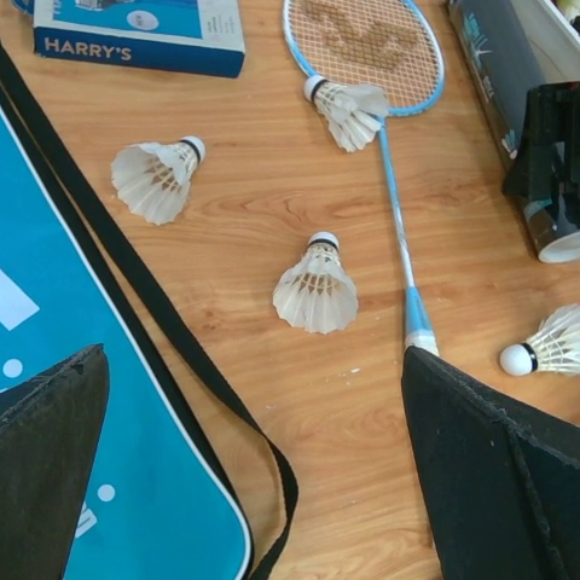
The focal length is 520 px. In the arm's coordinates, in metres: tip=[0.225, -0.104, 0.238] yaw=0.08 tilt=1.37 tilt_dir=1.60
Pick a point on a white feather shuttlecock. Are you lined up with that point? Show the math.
White feather shuttlecock: at (568, 349)
Where the gripper would land, going straight down: (174, 469)
Offset right in the picture ≈ 0.319 m
Offset up in the picture ≈ 0.108 m
Picture right, in the arm's axes = (cos(yaw), sin(yaw)) = (cos(0.08), sin(0.08)) = (0.997, 0.080)
Picture up, in the arm's axes = (-sin(yaw), cos(yaw)) = (-0.080, 0.997)
Move = offset right × picture right + offset up × picture up = 0.319 × (0.997, 0.080) + 0.108 × (-0.080, 0.997) = (0.309, 0.133) m
New position = tip + move = (0.225, -0.104) + (0.309, 0.133) = (0.534, 0.029) m
Length of the move = √(0.309² + 0.133²) = 0.336 m
Lined up (within 0.02 m)? 0.336 ≥ 0.02, so no
